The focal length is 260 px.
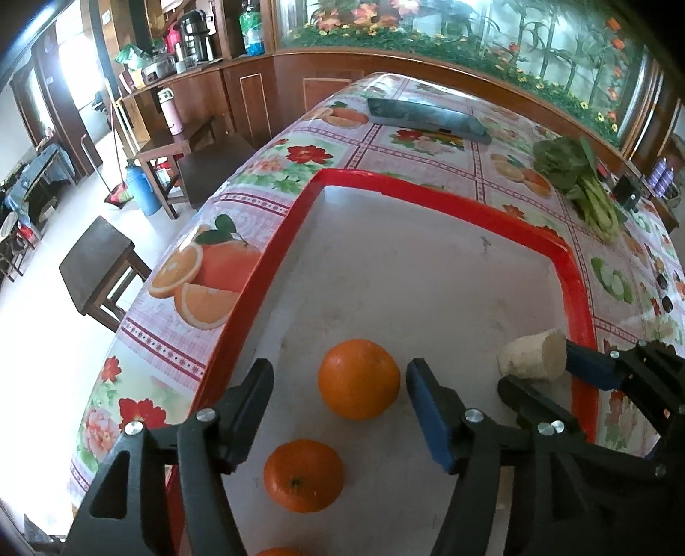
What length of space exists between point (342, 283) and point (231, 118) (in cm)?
130.0

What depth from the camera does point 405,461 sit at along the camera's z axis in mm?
105

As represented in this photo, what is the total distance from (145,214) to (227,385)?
1700 mm

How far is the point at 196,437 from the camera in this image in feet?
0.20

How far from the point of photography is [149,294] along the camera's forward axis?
14.2cm

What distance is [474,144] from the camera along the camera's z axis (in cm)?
25.7

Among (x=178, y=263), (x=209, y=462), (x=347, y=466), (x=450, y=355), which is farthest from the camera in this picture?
(x=178, y=263)

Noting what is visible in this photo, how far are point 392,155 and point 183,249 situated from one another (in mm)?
203

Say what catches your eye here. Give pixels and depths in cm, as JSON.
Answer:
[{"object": "red-rimmed tray", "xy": [274, 252], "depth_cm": 13.6}, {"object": "dark phone", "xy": [428, 117], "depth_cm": 26.3}, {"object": "orange", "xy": [358, 378], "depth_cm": 9.8}]

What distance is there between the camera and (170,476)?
0.248ft

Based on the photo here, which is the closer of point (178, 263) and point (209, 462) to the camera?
point (209, 462)

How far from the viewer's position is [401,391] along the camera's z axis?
0.12 metres

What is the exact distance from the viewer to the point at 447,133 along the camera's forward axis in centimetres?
25.8

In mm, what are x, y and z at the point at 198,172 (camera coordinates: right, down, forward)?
(-458, -399, 704)

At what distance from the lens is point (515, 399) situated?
104 mm

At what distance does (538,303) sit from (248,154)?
0.90m

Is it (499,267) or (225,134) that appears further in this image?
(225,134)

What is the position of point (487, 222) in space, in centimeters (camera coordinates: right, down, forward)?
(10.3, -5.1, 15.8)
